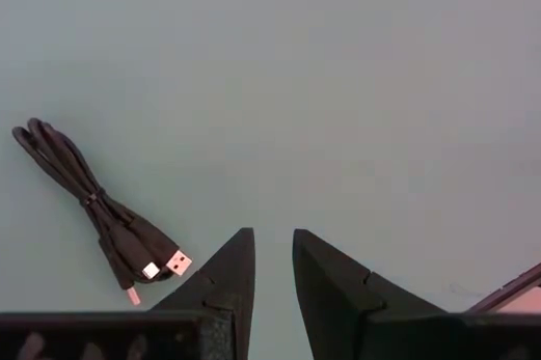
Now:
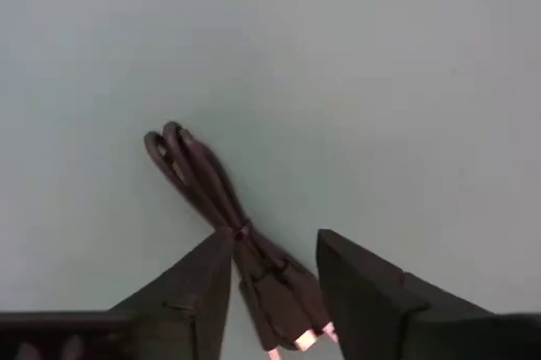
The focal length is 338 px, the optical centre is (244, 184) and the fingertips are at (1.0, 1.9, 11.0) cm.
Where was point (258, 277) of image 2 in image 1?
[110, 226]
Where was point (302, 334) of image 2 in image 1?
[147, 265]
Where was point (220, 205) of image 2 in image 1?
[77, 177]
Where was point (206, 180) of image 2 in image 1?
[65, 159]
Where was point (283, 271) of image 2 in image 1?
[130, 223]
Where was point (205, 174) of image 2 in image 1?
[64, 155]
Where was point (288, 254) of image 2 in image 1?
[134, 212]
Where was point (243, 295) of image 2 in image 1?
[102, 247]
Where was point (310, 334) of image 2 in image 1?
[154, 265]
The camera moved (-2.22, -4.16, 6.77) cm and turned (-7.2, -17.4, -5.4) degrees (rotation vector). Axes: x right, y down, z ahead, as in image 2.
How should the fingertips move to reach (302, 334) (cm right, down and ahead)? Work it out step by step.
In image 1: (147, 265)
Lens distortion: small
With the camera's turn undone = (147, 265) rotated by (7.2, 17.4, 5.4) degrees = (248, 214)
Disparity in y = 214 - 334 = -120 px
Pixels from centre = 214 - 184 = 30 px
Depth = (focal length × move down - pixels from centre × move ahead) / disparity = (338 × (-4.16) - 30 × 6.77) / (-120) = (-1406.08 - 203.1) / (-120) = -1609.18 / (-120) = 13.4 cm
Right of the camera = (x - centre x) × depth / focal length = (302 - 244) × 13.4 / 338 = 2.3 cm
Down from the camera = (y - centre y) × depth / focal length = (334 - 184) × 13.4 / 338 = 5.9 cm
From the fingertips = (right, down, depth) - fingertips = (2.3, 5.9, 13.4) - (1.0, 1.9, 11.0) = (1.3, 4.0, 2.4) cm
Is that point where the fingertips would close? no
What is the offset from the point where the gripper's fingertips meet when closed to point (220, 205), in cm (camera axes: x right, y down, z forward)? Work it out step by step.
In image 1: (77, 177)
Lens distortion: small
With the camera's turn undone = (77, 177) rotated by (7.2, 17.4, 5.4) degrees = (193, 127)
Disparity in y = 127 - 205 = -78 px
Pixels from centre = 127 - 184 = -57 px
Depth = (focal length × move down - pixels from centre × move ahead) / disparity = (338 × (-4.16) - (-57) × 6.77) / (-78) = (-1406.08 - (-385.89)) / (-78) = -1020.19 / (-78) = 13.1 cm
Right of the camera = (x - centre x) × depth / focal length = (220 - 244) × 13.1 / 338 = -0.9 cm
Down from the camera = (y - centre y) × depth / focal length = (205 - 184) × 13.1 / 338 = 0.8 cm
From the fingertips = (right, down, depth) - fingertips = (-0.9, 0.8, 13.1) - (1.0, 1.9, 11.0) = (-1.9, -1.1, 2.1) cm
Is that point where the fingertips would close? no
